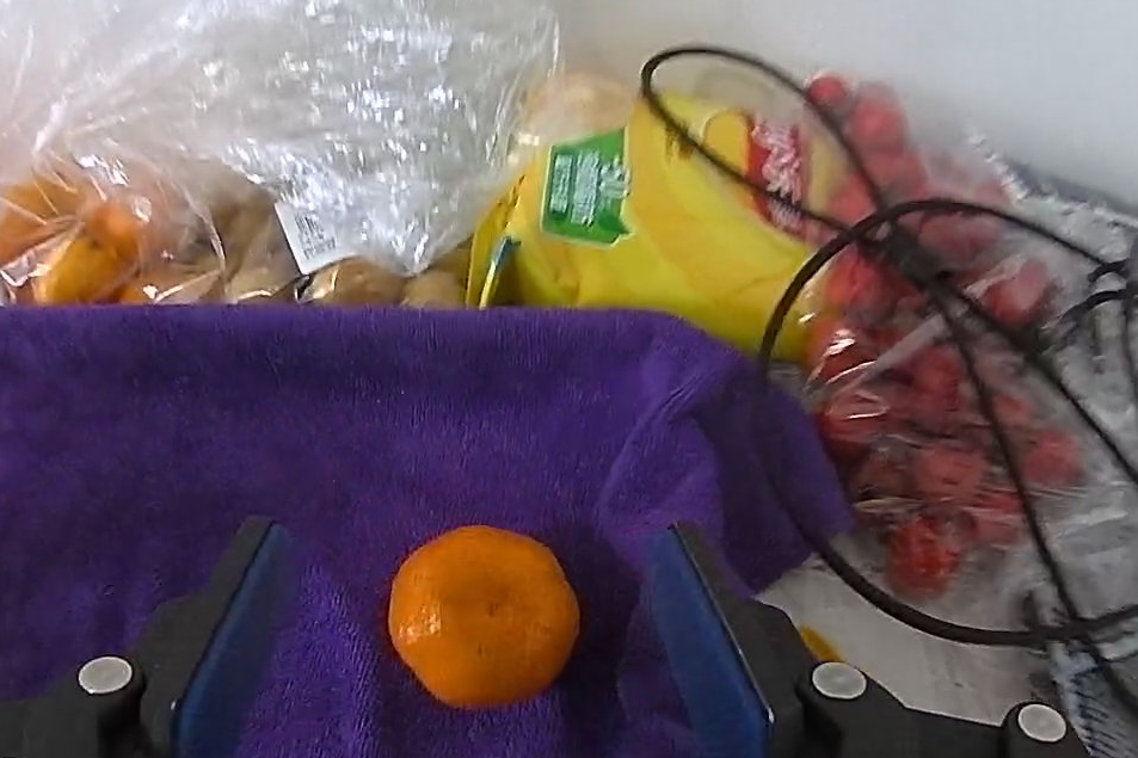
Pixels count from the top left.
1 inch wide hole, the smaller orange @ (x=480, y=604) pass or not
(Y/N) -> N
Let me check the distance from the yellow snack packet @ (x=620, y=216) to the smaller orange @ (x=480, y=604). (Unit: inches) Round it. -> approximately 5 inches
Between the smaller orange @ (x=480, y=604) and the yellow snack packet, which is at greater depth? -> the yellow snack packet
